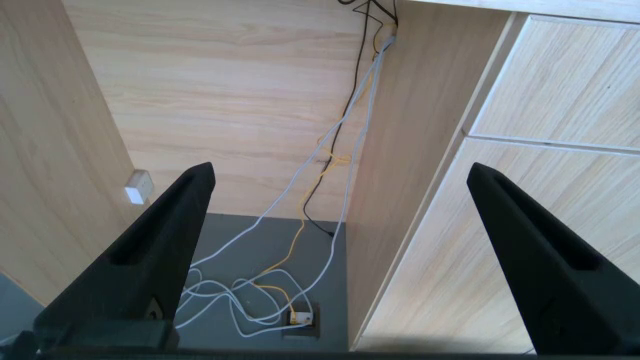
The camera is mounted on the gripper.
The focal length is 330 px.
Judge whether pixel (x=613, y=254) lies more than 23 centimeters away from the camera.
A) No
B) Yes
B)
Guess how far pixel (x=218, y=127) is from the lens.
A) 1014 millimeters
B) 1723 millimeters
A)
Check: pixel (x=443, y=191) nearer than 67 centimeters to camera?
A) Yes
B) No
A)
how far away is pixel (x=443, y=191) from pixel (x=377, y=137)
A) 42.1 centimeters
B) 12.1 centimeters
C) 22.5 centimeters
A)
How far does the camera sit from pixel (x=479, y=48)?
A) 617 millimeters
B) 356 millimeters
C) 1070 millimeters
B)
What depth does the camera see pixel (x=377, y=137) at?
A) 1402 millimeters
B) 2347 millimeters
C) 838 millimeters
C)
